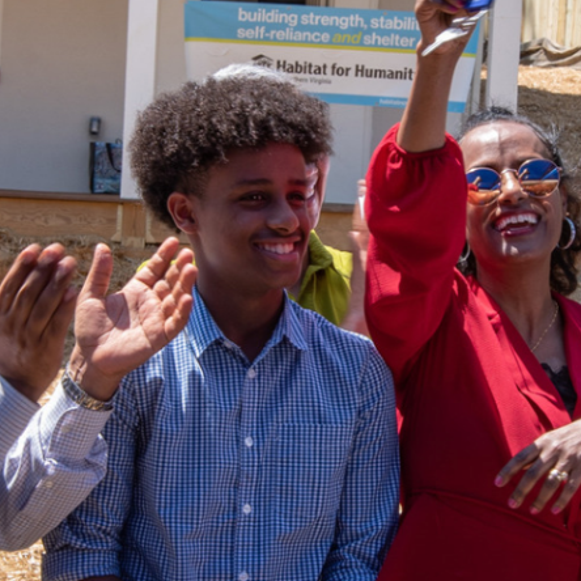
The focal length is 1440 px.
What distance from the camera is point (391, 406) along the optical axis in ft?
8.33

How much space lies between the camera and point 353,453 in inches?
97.7

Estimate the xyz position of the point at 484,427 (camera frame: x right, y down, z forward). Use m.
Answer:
(0.35, 0.25, 2.58)

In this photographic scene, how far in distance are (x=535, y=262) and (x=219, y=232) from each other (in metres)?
0.69

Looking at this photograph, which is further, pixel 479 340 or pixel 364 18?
pixel 364 18

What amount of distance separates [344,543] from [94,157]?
8.39m

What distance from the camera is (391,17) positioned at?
9.43 metres

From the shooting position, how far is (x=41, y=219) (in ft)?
31.4

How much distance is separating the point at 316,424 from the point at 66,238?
287 inches

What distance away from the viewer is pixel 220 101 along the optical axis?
2528 mm

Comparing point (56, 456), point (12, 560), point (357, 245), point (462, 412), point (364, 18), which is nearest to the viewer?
point (56, 456)

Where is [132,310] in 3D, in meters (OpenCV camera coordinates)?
(-0.24, 0.03, 2.18)

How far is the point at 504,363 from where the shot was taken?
8.75ft

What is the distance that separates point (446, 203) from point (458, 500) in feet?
1.73

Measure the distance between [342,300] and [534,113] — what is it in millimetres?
11214

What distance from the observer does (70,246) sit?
944 cm

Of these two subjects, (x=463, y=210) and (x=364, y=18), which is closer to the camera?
(x=463, y=210)

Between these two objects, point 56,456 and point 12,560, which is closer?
point 56,456

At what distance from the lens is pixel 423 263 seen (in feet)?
8.36

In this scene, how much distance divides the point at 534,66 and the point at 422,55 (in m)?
16.9

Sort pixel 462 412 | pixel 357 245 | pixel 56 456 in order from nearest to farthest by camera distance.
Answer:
1. pixel 56 456
2. pixel 462 412
3. pixel 357 245

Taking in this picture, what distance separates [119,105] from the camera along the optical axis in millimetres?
10920

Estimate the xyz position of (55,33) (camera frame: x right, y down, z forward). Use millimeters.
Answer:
(-1765, -1933, 10868)
